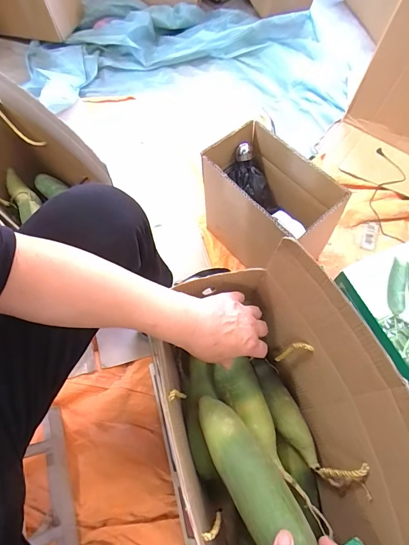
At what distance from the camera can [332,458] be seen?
41.6cm

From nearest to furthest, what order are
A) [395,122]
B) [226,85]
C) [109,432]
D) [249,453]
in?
[249,453], [109,432], [395,122], [226,85]

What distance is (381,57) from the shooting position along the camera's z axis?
85.5 cm

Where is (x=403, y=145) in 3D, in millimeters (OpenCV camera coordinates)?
(601, -384, 1004)

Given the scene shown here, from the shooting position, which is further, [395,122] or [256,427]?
[395,122]

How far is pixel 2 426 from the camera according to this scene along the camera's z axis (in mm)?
366

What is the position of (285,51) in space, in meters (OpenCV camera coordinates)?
(0.288, -0.787, 1.182)

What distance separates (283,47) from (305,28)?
0.131 metres

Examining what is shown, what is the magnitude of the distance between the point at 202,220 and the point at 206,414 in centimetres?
55.5

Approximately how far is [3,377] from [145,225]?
0.228 metres

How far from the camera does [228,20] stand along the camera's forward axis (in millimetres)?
1240

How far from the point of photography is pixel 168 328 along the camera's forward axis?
329 mm

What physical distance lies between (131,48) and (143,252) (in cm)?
111.2

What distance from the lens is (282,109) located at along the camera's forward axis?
3.553ft

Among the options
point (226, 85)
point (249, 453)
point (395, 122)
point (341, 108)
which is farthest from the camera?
point (226, 85)

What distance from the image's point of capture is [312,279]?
1.098 feet

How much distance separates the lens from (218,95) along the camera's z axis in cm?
123.4

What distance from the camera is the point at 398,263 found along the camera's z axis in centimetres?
52.4

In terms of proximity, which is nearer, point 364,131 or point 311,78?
point 364,131

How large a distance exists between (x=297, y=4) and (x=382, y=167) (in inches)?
31.93

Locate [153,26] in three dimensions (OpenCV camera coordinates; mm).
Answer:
(-179, -870, 1172)

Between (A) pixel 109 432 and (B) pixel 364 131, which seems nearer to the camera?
(A) pixel 109 432

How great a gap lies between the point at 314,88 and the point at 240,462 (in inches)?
45.83
